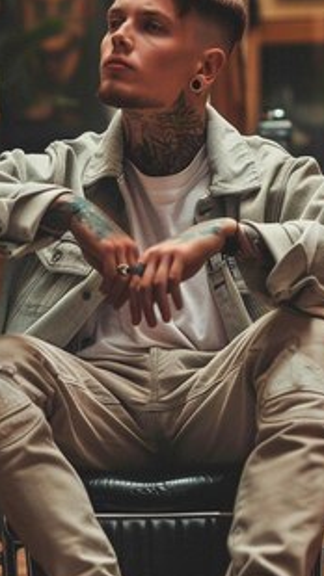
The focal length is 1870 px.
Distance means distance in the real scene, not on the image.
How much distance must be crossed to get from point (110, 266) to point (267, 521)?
1.31 ft

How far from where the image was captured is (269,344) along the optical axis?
2.48 metres

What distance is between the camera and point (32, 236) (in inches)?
97.6

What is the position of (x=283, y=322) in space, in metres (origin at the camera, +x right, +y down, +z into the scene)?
(0.16, 0.05, 2.48)

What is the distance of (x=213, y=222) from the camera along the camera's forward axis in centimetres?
251

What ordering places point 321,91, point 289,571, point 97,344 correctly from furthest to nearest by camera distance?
point 321,91, point 97,344, point 289,571

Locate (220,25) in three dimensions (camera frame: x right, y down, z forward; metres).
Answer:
(0.09, -0.39, 2.74)

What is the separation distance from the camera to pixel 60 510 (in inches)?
93.6

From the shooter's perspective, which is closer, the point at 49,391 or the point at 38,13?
the point at 49,391

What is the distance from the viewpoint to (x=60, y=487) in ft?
7.86

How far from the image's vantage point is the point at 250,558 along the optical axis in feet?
7.43

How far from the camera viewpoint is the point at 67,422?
8.33 ft

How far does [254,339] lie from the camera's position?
8.25ft

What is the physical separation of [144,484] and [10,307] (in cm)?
34

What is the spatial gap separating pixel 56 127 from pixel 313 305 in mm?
4218

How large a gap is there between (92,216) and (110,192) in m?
0.24

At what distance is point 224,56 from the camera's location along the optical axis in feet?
9.06

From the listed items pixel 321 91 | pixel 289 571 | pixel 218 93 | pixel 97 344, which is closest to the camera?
pixel 289 571

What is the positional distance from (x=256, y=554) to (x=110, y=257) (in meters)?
0.44

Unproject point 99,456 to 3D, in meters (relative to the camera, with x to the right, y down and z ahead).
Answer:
(-0.09, 0.23, 2.58)

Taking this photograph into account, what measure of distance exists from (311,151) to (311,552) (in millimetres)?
4787

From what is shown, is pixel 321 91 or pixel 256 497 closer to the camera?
pixel 256 497
